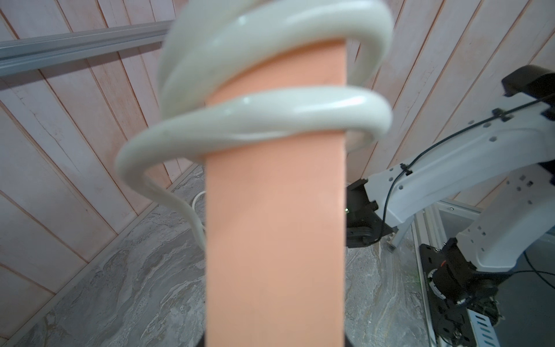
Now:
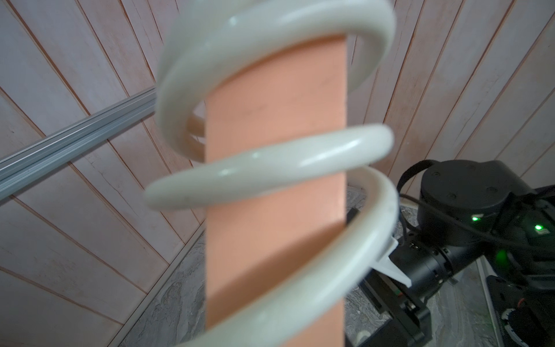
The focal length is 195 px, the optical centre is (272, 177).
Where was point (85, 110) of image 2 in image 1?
[14, 33]
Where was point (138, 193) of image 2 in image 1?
[81, 147]
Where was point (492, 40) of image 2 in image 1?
[429, 34]
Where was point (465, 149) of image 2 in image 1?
[409, 134]
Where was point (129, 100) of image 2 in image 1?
[72, 35]
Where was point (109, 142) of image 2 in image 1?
[46, 80]
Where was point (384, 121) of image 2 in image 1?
hidden
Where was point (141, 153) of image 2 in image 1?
[86, 103]
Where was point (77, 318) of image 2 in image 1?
out of view
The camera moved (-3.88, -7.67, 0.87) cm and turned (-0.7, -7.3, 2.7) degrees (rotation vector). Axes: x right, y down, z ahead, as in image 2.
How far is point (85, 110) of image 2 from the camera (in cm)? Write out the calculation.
Match in image 1: (14, 33)
Lens distortion: small, but non-square pixels can throw off triangulation
Depth by eye ≈ 31.3 cm
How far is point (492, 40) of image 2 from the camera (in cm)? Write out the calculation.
Match in image 1: (429, 34)
Lens distortion: small, but non-square pixels can throw off triangulation
Depth by eye ≈ 38.9 cm
